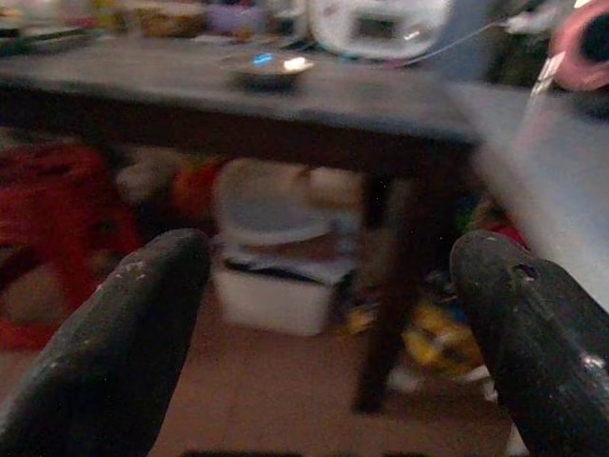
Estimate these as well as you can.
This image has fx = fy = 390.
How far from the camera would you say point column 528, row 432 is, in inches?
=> 2.7
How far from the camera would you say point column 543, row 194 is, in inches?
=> 12.4
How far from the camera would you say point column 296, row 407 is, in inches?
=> 33.1
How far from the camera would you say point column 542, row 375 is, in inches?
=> 2.6
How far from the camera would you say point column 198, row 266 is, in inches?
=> 3.6
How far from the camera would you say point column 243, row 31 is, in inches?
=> 32.6
